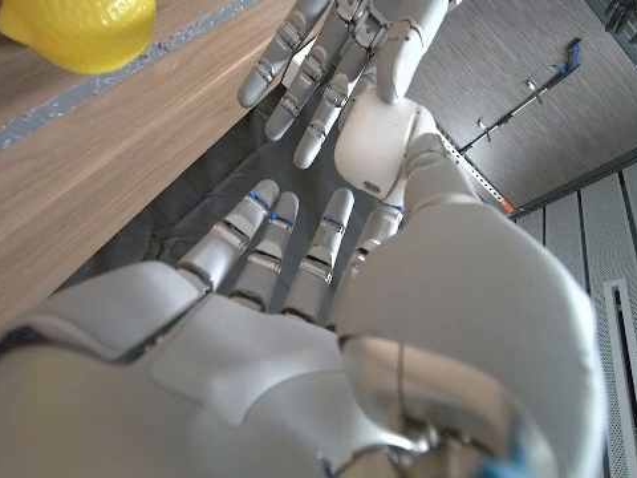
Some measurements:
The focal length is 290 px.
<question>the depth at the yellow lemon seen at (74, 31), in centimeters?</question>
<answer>It's 15.3 centimeters away.</answer>
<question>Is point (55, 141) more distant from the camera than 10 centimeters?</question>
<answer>Yep.</answer>
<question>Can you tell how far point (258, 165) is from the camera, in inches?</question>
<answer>I'd say 26.1 inches.</answer>
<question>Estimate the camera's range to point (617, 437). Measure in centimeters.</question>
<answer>Point (617, 437) sits about 100.8 centimeters away.</answer>
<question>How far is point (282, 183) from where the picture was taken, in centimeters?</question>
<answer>Approximately 68.1 centimeters.</answer>
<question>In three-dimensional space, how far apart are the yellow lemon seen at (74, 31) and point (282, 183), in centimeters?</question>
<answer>Straight line: 52.9 centimeters.</answer>
